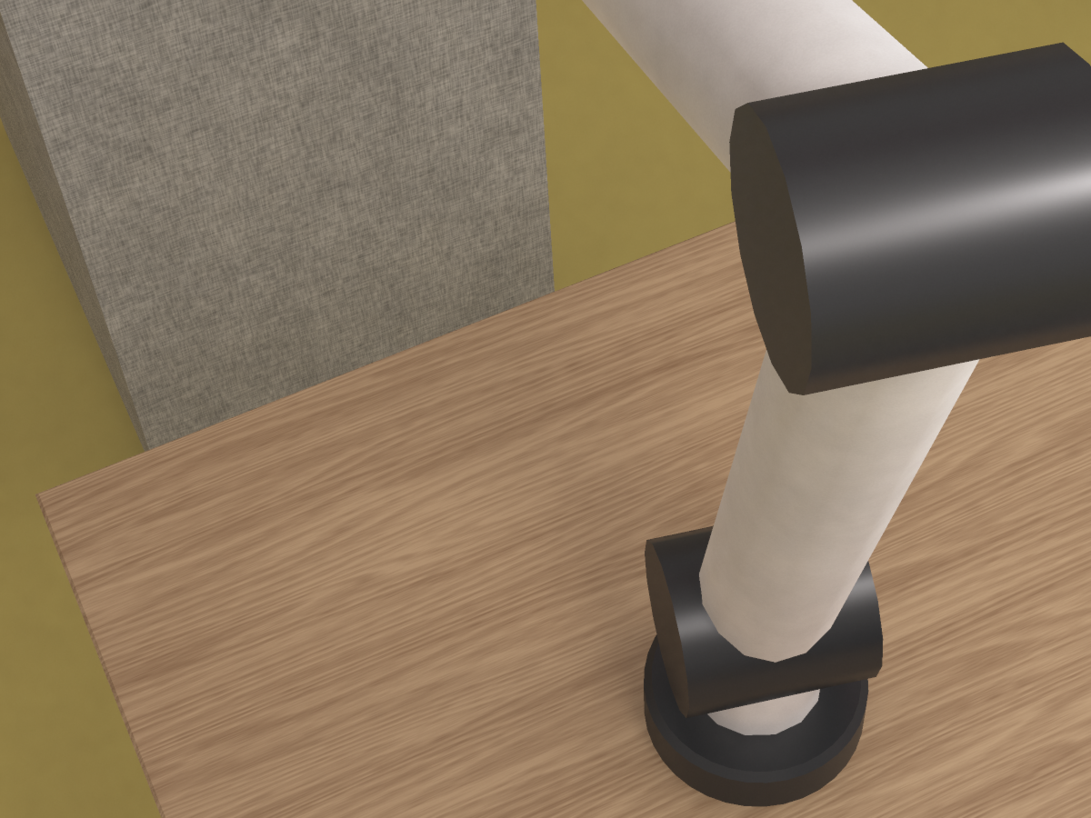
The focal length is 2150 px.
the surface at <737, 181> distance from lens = 64 cm
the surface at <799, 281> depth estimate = 59 cm
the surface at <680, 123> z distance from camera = 244 cm
